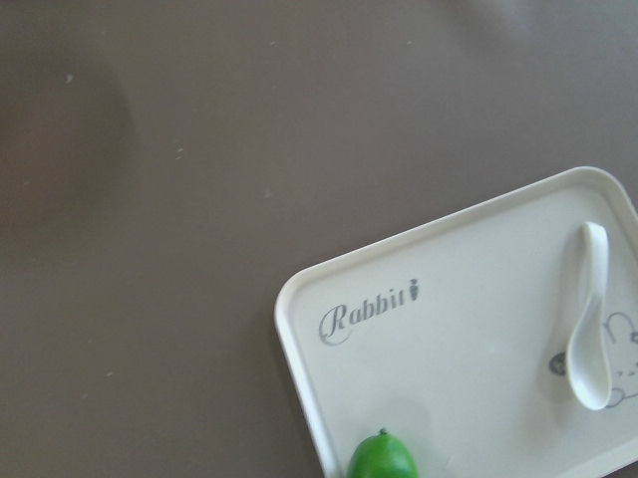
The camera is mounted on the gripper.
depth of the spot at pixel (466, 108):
410 mm
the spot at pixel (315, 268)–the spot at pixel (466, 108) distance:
198 mm
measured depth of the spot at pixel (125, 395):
353 mm
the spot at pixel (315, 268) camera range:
363 mm
